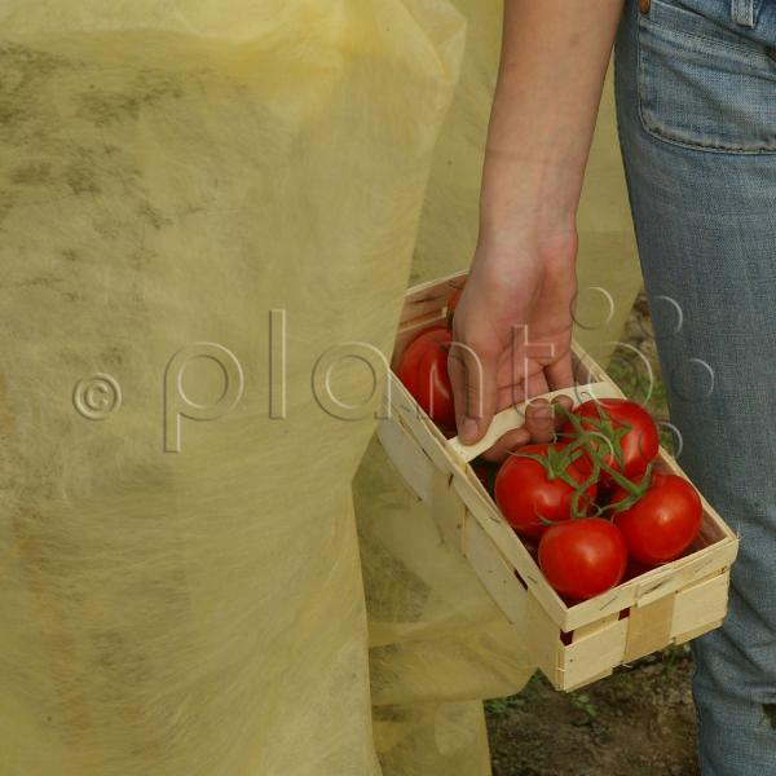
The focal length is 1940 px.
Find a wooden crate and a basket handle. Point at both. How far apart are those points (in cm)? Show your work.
Wooden crate: at (517, 572), depth ≈ 141.2 cm
Basket handle: at (519, 417), depth ≈ 150.4 cm
Gap in the image plane ≈ 11.2 cm
Depth gap = 150.4 - 141.2 = 9.2 cm
Straight-line distance = sqrt(gap in the image plane^2 + depth gap^2) = sqrt(11.2^2 + 9.2^2) = 14.5 cm
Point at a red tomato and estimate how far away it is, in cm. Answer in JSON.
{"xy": [430, 375], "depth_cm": 150.4}
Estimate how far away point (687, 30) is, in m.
1.35
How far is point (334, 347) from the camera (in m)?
1.26
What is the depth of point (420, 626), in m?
1.64
